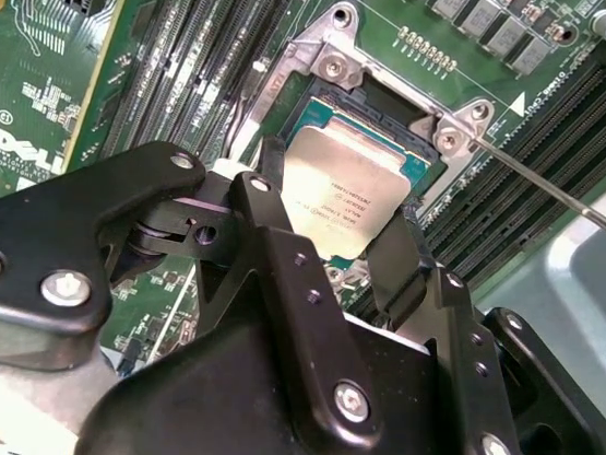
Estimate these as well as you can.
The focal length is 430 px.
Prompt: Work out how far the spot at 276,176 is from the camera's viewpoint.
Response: 0.122 meters, roughly.

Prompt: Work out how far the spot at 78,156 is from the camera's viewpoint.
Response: 0.127 meters, roughly.

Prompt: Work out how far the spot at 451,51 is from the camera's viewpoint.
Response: 0.133 meters, roughly.

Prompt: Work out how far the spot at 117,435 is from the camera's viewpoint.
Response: 0.050 meters, roughly.

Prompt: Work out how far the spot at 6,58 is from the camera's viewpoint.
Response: 0.136 meters, roughly.

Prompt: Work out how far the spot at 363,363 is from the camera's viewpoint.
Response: 0.070 meters, roughly.

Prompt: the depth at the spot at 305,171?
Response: Around 0.139 meters.

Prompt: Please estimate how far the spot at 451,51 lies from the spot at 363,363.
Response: Roughly 0.106 meters in a straight line.

